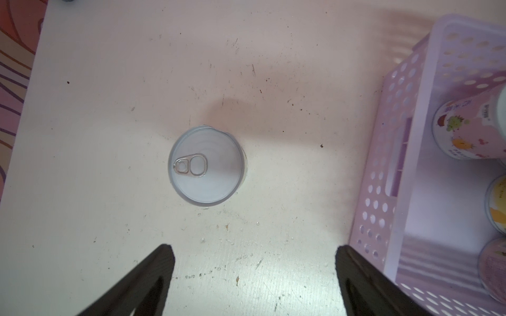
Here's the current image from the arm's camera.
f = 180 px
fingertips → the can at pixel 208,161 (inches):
4.0
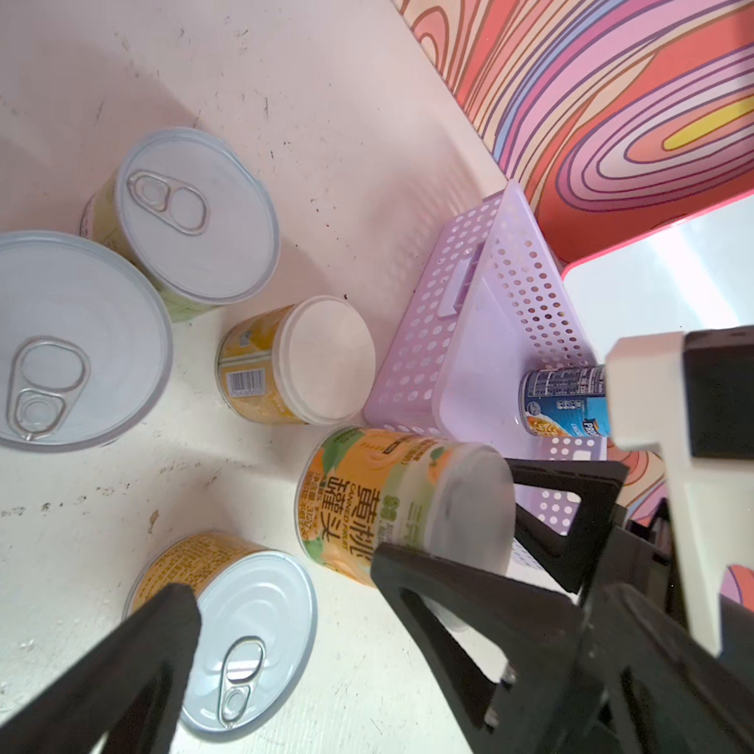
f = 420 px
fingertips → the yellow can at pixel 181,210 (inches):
6.9
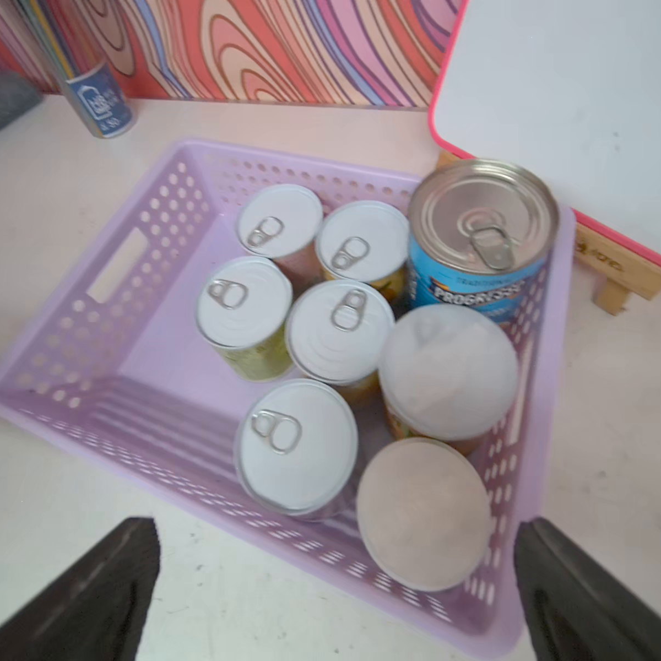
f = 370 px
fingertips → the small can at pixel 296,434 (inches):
5.4
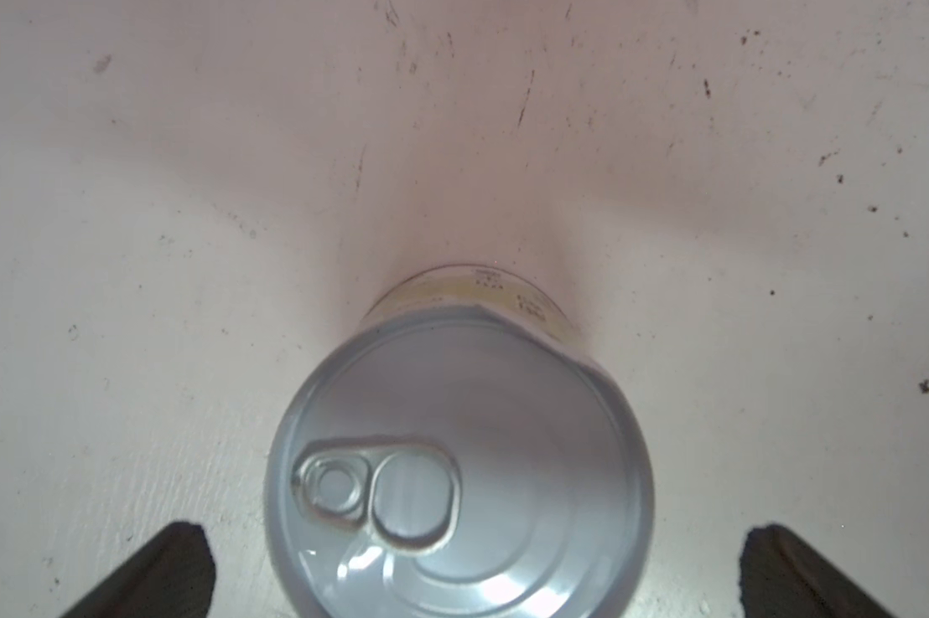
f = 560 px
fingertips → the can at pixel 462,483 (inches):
0.6
